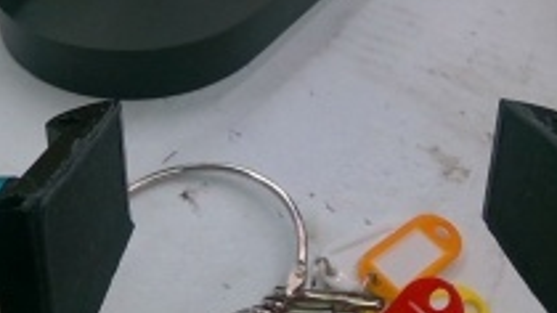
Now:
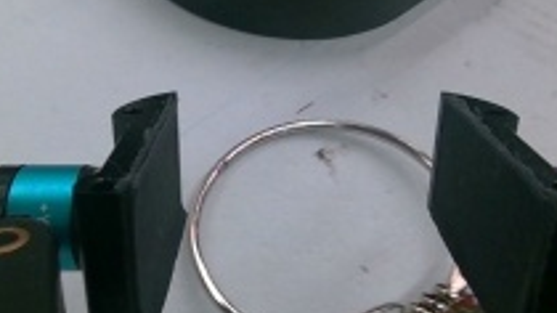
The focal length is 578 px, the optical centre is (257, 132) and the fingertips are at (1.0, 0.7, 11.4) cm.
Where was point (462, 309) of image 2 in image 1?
[298, 303]
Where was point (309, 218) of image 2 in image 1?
[176, 252]
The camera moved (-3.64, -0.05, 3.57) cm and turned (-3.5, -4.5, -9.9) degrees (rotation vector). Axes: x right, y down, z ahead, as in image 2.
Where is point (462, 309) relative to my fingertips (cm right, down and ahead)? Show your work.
In image 1: (298, 303)
Lens distortion: small
Corrected for the turn = (298, 303) rotated by (3.5, 4.5, 9.9) degrees = (316, 275)
Parallax in x = 316 - 462 = -146 px
Pixels from centre = 316 - 257 = 59 px
Depth = (focal length * move right - pixels from centre * move ahead) / parallax = (578 * (-3.64) - 59 * 3.57) / (-146) = (-2103.92 - 210.63) / (-146) = -2314.55 / (-146) = 15.9 cm
Right of the camera = (x - centre x) * depth / focal length = (462 - 257) * 15.9 / 578 = 5.6 cm
Down from the camera = (y - centre y) * depth / focal length = (309 - 132) * 15.9 / 578 = 4.9 cm
Offset = (right, down, depth) - fingertips = (5.6, 4.9, 15.9) - (1.0, 0.7, 11.4) = (4.6, 4.2, 4.5) cm
If I closed now, would that point be between the fingertips? no
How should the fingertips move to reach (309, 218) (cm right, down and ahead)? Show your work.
In image 1: (176, 252)
Lens distortion: small
Corrected for the turn = (176, 252) rotated by (3.5, 4.5, 9.9) degrees = (206, 203)
Parallax in x = 206 - 309 = -103 px
Pixels from centre = 206 - 257 = -51 px
Depth = (focal length * move right - pixels from centre * move ahead) / parallax = (578 * (-3.64) - (-51) * 3.57) / (-103) = (-2103.92 - (-182.07)) / (-103) = -1921.85 / (-103) = 18.7 cm
Right of the camera = (x - centre x) * depth / focal length = (309 - 257) * 18.7 / 578 = 1.7 cm
Down from the camera = (y - centre y) * depth / focal length = (218 - 132) * 18.7 / 578 = 2.8 cm
Offset = (right, down, depth) - fingertips = (1.7, 2.8, 18.7) - (1.0, 0.7, 11.4) = (0.7, 2.1, 7.3) cm
If I closed now, would that point be between the fingertips? no
